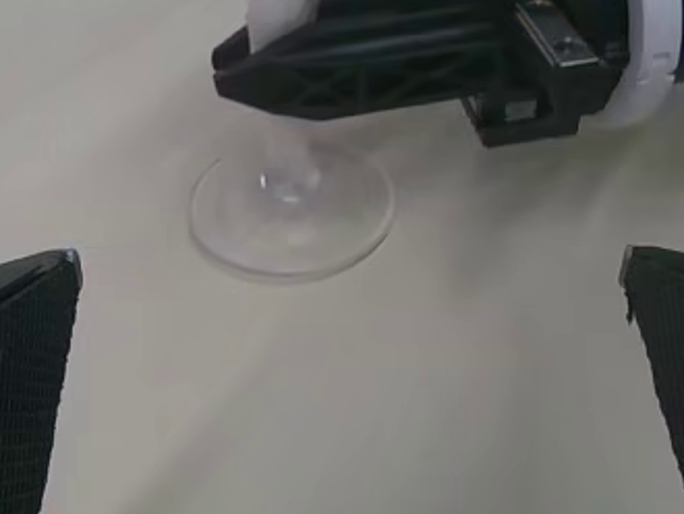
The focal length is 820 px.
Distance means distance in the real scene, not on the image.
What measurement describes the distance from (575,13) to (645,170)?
3.51 inches

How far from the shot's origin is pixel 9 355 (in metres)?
0.078

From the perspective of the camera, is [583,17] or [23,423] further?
[583,17]

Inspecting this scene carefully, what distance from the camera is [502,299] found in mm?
248

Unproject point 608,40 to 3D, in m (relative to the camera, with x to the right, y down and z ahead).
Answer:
(0.068, -0.056, 0.211)

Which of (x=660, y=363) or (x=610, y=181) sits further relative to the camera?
(x=610, y=181)

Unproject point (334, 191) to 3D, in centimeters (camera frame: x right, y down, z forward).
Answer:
(-0.3, -2.2, 27.7)

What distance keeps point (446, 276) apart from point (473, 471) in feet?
0.210

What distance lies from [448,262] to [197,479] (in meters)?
0.101

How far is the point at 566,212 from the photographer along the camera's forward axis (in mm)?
270

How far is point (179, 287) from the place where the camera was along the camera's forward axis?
0.253 m

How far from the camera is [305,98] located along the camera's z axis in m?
0.218

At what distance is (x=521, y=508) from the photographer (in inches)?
8.10

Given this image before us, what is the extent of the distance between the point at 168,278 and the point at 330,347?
57mm

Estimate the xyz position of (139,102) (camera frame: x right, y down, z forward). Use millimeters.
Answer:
(-79, -60, 313)

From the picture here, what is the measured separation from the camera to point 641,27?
205mm

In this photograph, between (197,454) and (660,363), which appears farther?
(197,454)

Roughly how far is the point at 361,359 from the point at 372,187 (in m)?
0.068

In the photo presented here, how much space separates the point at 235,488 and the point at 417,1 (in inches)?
5.40

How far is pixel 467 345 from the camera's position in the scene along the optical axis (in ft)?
0.781

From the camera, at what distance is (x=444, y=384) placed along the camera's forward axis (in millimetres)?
230
